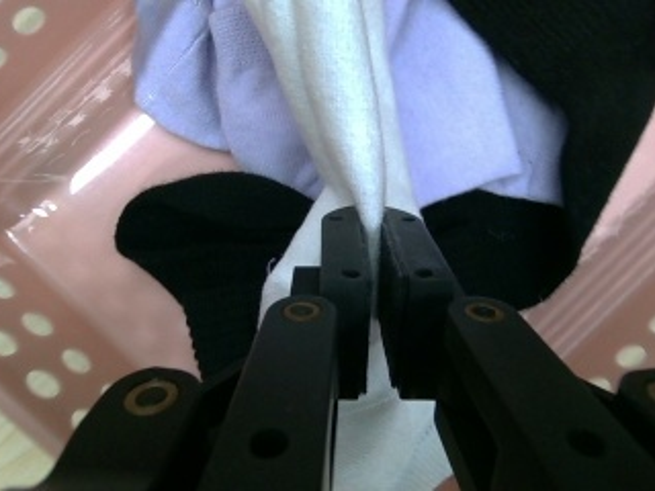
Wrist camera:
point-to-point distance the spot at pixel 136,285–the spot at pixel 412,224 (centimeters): 9.6
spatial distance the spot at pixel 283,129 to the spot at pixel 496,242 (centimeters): 7.9
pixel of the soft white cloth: 355,113
